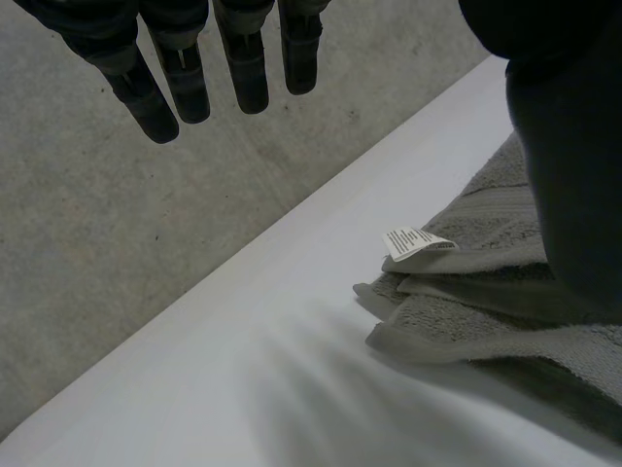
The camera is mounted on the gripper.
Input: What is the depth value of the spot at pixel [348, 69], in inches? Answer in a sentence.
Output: The camera sees the spot at pixel [348, 69] at a depth of 28.5 in.
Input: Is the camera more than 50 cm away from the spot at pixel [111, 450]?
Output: no
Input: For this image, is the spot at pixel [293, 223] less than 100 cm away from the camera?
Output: yes
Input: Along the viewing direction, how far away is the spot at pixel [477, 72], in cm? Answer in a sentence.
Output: The spot at pixel [477, 72] lies at roughly 81.4 cm from the camera.
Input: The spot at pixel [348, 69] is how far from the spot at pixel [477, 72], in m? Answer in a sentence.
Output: Measured point to point, the spot at pixel [477, 72] and the spot at pixel [348, 69] are 0.302 m apart.
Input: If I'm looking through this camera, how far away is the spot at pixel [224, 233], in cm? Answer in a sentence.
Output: From the viewpoint of this photo, the spot at pixel [224, 233] is 65.8 cm away.
